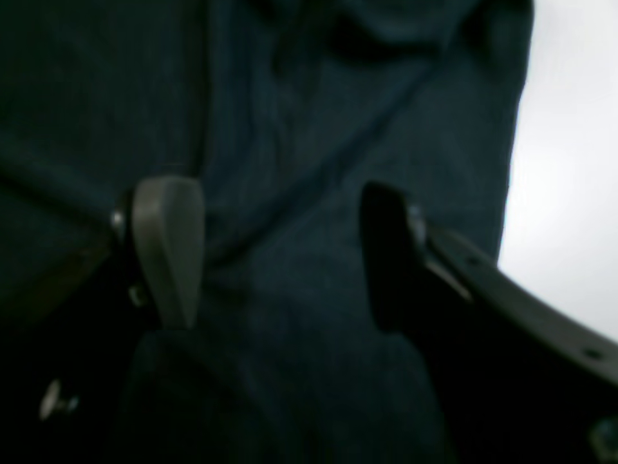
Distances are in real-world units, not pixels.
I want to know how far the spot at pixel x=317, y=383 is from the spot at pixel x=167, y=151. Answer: 0.129 m
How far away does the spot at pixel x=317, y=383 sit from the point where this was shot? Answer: 0.157 m
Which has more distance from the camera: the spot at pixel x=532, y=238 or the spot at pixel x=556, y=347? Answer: The spot at pixel x=532, y=238
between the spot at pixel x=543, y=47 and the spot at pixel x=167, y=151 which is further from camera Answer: The spot at pixel x=543, y=47
